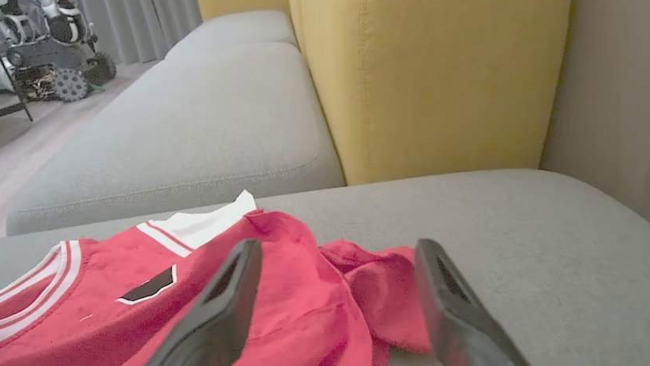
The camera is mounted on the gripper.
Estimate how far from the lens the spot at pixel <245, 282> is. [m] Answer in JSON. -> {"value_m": 0.092}
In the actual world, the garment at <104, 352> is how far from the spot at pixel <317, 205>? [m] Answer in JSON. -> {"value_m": 0.256}
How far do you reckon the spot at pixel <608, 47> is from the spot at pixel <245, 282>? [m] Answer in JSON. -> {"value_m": 0.553}
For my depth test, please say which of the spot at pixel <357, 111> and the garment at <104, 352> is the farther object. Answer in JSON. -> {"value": "spot at pixel <357, 111>"}
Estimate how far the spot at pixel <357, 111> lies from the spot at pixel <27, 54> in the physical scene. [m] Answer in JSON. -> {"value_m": 2.970}
